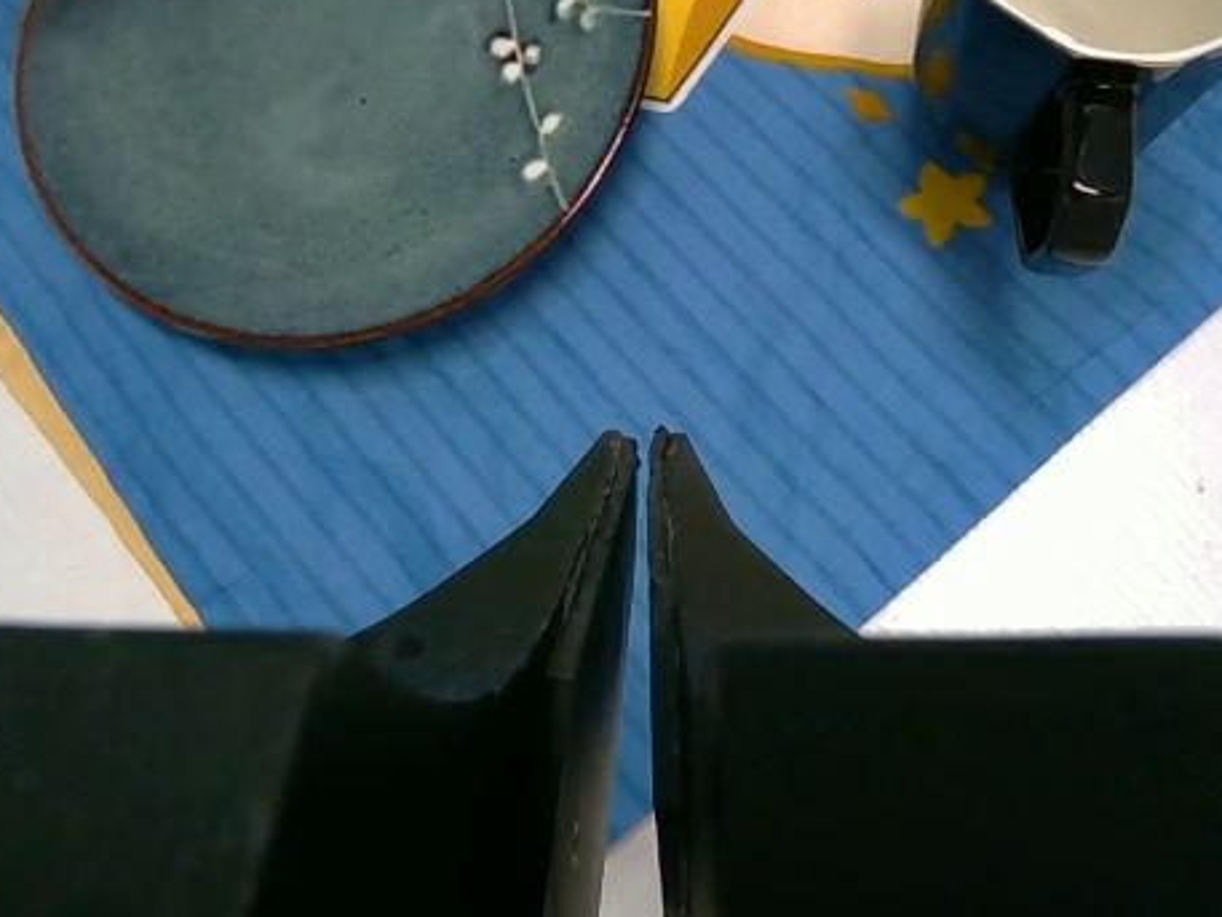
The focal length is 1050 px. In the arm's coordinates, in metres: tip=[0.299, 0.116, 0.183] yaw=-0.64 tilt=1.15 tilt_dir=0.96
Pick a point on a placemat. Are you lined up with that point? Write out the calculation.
Placemat: pixel (790, 284)
Spot straight below the gripper: (709, 545)
Offset right in the image ≈ 0.026 m
Offset up in the image ≈ 0.081 m
Image right, in the arm's axes = (cos(yaw), sin(yaw)) = (cos(-0.64), sin(-0.64)) = (0.802, -0.597)
Image up, in the arm's axes = (-sin(yaw), cos(yaw)) = (0.597, 0.802)
Move = offset right * image right + offset up * image up = 0.026 * (0.802, -0.597) + 0.081 * (0.597, 0.802) = (0.069, 0.049) m
New position = tip + move = (0.299, 0.116) + (0.069, 0.049) = (0.368, 0.165) m
Length of the move = sqrt(0.069^2 + 0.049^2) = 0.085 m
Lined up (within 0.02 m)? 0.085 >= 0.02, so no
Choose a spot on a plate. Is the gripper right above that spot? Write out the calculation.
Plate: pixel (332, 60)
Spot straight below the gripper: (709, 545)
Offset right in the image ≈ -0.126 m
Offset up in the image ≈ 0.161 m
Image right, in the arm's axes = (cos(yaw), sin(yaw)) = (cos(-0.64), sin(-0.64)) = (0.802, -0.597)
Image up, in the arm's axes = (-sin(yaw), cos(yaw)) = (0.597, 0.802)
Move = offset right * image right + offset up * image up = -0.126 * (0.802, -0.597) + 0.161 * (0.597, 0.802) = (-0.005, 0.204) m
New position = tip + move = (0.299, 0.116) + (-0.005, 0.204) = (0.294, 0.320) m
Length of the move = sqrt((-0.005)^2 + 0.204^2) = 0.204 m
Lined up (within 0.02 m)? 0.204 >= 0.02, so no
